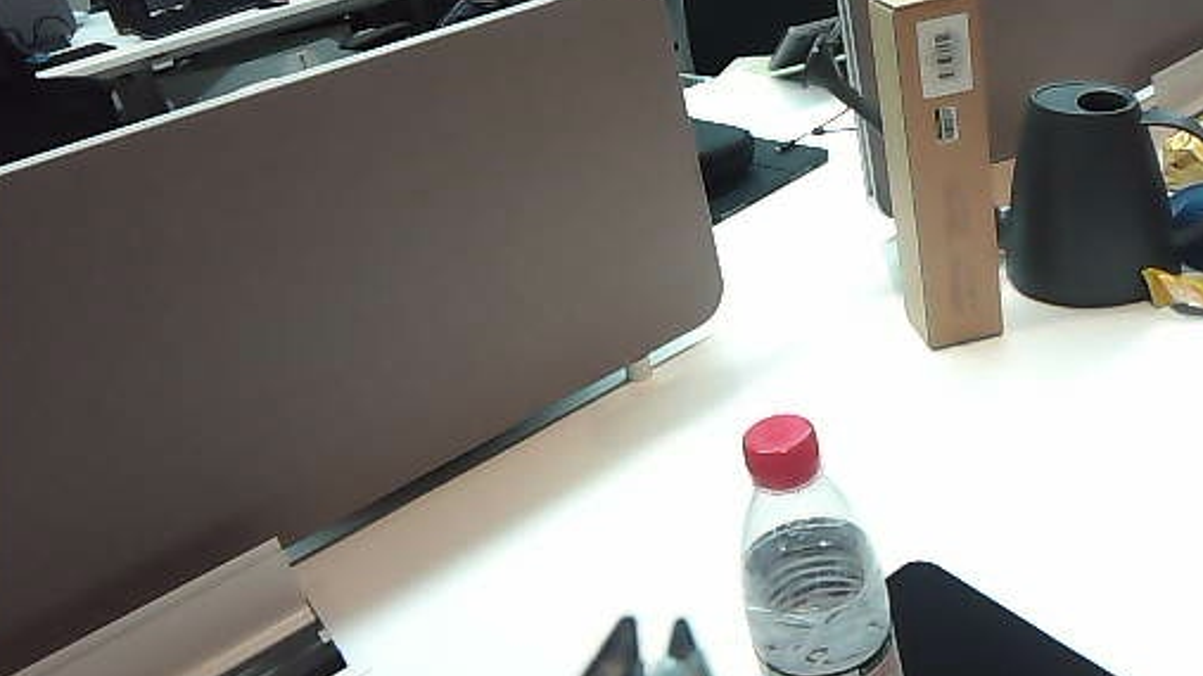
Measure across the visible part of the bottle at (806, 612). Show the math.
Actual size: about 6.0 cm
Edges: (748, 625), (885, 597)
Size in the image = sqrt((885 - 748)^2 + (625 - 597)^2) = 140 px
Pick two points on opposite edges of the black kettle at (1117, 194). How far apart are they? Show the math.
Actual size: about 17.7 cm
Edges: (1099, 304), (1134, 98)
Size in the image = sqrt((1134 - 1099)^2 + (304 - 98)^2) = 209 px
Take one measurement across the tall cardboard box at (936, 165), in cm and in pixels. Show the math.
Actual size: about 7.9 cm
Edges: (889, 171), (988, 160)
Size in the image = sqrt((988 - 889)^2 + (171 - 160)^2) = 100 px
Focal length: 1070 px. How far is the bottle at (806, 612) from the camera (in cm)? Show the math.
Distance from the camera = focal length * actual size / size in the image = 1070 * 6.0 / 140 = 45.9 cm
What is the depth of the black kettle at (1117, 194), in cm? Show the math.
Distance from the camera = focal length * actual size / size in the image = 1070 * 17.7 / 209 = 90.6 cm
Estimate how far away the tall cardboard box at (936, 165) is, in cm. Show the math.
Distance from the camera = focal length * actual size / size in the image = 1070 * 7.9 / 100 = 84.5 cm
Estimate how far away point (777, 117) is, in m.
1.550
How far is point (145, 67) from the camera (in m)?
3.446
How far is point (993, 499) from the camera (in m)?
0.732
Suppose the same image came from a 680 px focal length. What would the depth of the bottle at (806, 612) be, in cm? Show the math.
Distance from the camera = focal length * actual size / size in the image = 680 * 6.0 / 140 = 29.1 cm
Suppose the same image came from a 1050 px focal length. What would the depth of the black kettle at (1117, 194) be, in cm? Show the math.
Distance from the camera = focal length * actual size / size in the image = 1050 * 17.7 / 209 = 88.9 cm
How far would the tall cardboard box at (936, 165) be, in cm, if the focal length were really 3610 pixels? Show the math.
Distance from the camera = focal length * actual size / size in the image = 3610 * 7.9 / 100 = 285.2 cm
